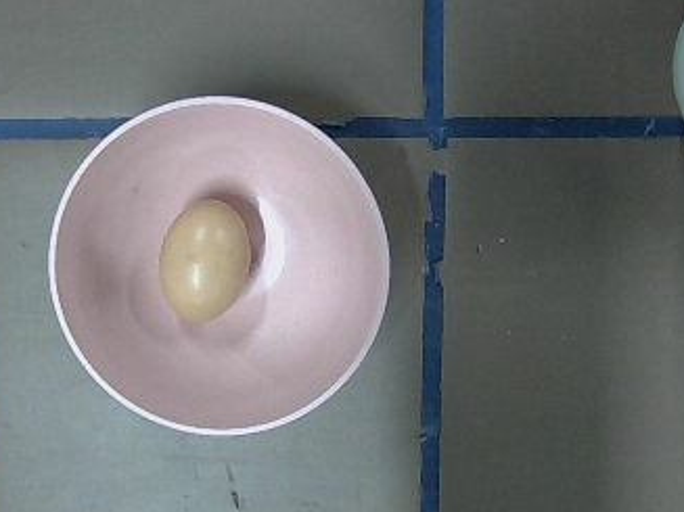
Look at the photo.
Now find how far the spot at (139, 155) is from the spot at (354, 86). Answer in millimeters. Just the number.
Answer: 111
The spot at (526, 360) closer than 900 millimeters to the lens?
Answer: Yep.
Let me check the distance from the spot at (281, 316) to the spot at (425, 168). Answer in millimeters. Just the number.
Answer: 102
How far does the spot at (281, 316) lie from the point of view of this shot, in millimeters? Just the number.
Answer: 476
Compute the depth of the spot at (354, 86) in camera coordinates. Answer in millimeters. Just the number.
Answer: 477
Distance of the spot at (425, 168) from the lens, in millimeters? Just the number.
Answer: 482
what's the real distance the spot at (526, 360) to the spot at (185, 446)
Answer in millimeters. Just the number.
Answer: 181
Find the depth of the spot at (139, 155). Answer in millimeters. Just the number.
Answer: 443
